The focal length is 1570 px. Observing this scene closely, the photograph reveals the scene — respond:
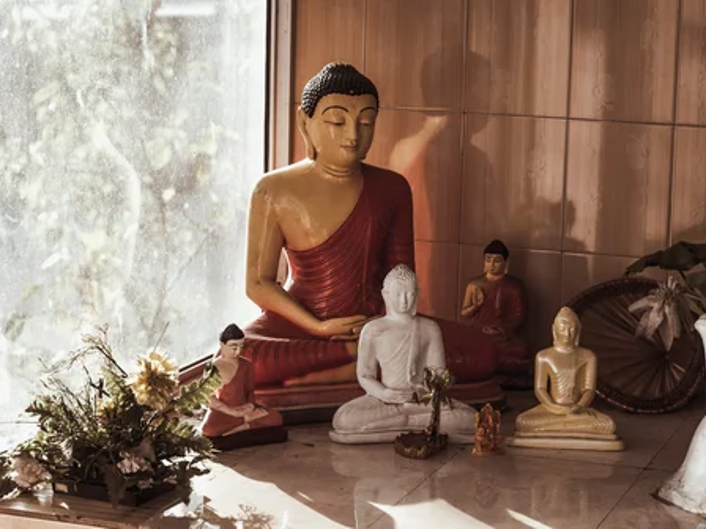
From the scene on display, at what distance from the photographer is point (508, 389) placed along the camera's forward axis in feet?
22.8

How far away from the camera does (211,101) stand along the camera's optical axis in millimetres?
6847

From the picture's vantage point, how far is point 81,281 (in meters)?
5.85

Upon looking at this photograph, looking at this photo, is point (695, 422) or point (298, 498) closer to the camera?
point (298, 498)

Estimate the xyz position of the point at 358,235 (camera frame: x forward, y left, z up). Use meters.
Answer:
(6.57, -0.02, 0.12)

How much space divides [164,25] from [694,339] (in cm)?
255

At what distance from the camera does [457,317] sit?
23.7 feet

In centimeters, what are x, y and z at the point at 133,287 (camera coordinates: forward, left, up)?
(622, 87, -9)

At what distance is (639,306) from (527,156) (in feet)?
3.30

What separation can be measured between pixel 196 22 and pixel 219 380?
1844mm

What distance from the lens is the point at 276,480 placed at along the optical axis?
17.9ft

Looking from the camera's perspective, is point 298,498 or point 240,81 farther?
point 240,81

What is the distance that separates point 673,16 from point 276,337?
7.29 feet

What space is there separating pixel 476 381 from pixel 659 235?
3.76ft

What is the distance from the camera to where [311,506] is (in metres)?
5.19

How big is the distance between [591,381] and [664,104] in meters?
1.55

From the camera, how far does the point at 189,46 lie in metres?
6.62

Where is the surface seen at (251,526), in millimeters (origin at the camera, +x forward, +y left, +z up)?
(5004, 324, -836)

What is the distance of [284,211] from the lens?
653 cm

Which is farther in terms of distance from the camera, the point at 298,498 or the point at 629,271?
the point at 629,271

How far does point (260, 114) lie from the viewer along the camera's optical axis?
736cm
